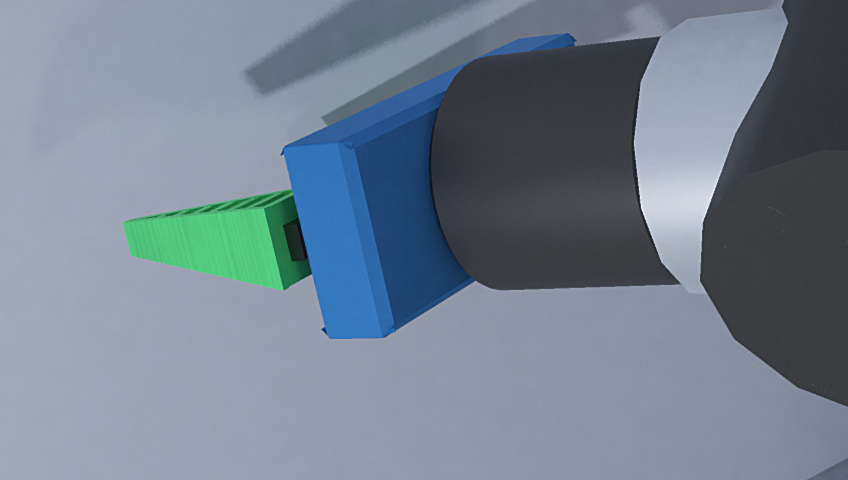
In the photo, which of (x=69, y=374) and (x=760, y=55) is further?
(x=69, y=374)

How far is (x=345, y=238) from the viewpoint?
0.563 meters

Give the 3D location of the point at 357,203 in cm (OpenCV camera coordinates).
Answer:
(-1.8, -1.0, 55.9)

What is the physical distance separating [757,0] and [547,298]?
14.6cm

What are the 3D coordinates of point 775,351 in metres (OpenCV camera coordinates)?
(0.092, 0.029, 0.529)

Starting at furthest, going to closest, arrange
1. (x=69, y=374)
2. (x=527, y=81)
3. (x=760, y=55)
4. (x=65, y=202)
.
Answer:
(x=69, y=374) → (x=65, y=202) → (x=527, y=81) → (x=760, y=55)

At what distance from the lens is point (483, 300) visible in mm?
799

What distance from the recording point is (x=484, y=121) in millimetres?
572

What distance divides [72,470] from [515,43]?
0.251 metres

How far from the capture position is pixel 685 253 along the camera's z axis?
0.541m

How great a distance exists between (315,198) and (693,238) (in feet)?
0.349

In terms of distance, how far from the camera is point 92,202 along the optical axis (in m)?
0.703

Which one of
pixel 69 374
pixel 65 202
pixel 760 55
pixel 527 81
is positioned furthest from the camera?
pixel 69 374

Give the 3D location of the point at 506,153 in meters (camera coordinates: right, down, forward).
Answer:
(0.023, -0.024, 0.565)

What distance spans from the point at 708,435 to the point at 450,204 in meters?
0.355

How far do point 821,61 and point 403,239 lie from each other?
13.6 cm

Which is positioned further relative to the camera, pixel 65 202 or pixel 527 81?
pixel 65 202

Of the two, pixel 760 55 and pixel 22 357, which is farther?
pixel 22 357

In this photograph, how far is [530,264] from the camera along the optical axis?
1.894 feet

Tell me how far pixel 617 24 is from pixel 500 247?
0.628ft

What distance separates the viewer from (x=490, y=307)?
2.635 ft

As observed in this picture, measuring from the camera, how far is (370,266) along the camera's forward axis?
563 mm

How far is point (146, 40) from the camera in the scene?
673mm
